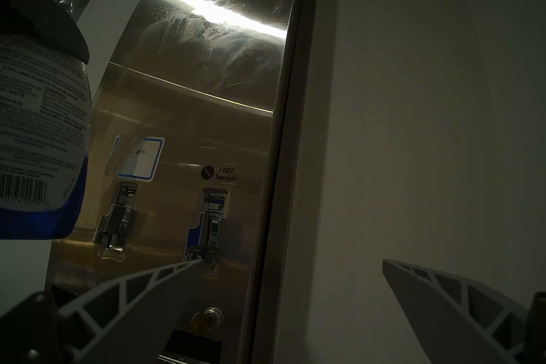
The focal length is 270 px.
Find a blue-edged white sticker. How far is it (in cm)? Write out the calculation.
Position in the image: (138, 166)
Opposite edges: (134, 180), (148, 136)
Apparent span = √((148 − 134)² + (180 − 136)²) = 46 px
Real span ≈ 5.8 cm
Distance = focal length × real span ÷ apparent span = 270 × 5.8 ÷ 46 = 34.0 cm
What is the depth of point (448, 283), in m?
0.077
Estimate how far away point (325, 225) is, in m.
0.319
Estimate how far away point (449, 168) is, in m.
0.311
